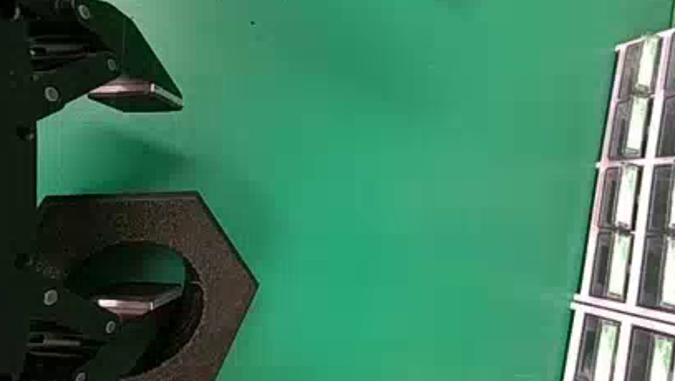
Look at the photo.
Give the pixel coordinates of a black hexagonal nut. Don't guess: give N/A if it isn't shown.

[228, 285]

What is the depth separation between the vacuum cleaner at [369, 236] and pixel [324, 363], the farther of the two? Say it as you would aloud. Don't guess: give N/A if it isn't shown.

N/A

